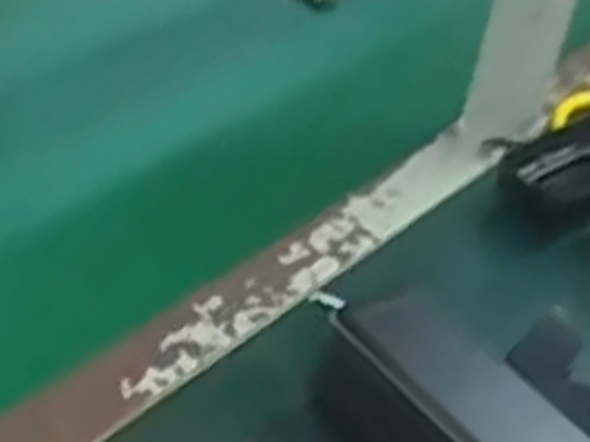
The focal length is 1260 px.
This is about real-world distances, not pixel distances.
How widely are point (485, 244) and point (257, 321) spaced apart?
0.16 meters

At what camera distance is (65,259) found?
2.196ft

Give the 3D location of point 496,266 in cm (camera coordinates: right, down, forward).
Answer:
(11.0, 2.5, 70.4)

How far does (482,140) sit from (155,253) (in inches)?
8.98

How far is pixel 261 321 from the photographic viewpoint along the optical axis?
2.041 feet

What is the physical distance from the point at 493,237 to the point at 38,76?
0.30 meters

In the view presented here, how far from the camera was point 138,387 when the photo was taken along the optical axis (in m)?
0.57

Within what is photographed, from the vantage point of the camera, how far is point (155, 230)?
694 millimetres

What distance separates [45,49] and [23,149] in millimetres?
130

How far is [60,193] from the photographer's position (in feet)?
2.24

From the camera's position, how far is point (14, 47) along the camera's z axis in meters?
0.82

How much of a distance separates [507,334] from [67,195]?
0.815ft

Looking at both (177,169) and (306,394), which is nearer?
(306,394)

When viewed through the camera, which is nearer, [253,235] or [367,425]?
[367,425]

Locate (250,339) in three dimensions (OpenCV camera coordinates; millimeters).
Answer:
(-21, 56, 596)

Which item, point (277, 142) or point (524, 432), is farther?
point (277, 142)

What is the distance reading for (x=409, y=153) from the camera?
783 mm

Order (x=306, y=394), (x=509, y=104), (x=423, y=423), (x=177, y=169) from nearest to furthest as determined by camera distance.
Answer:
(x=423, y=423) < (x=306, y=394) < (x=177, y=169) < (x=509, y=104)

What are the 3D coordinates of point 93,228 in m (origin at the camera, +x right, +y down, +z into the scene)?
(-0.109, 0.004, 0.679)

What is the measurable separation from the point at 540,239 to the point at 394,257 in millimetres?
89

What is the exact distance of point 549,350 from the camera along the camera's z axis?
612 mm

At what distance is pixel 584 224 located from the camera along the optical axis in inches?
28.16

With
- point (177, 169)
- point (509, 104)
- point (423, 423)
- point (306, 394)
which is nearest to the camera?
point (423, 423)
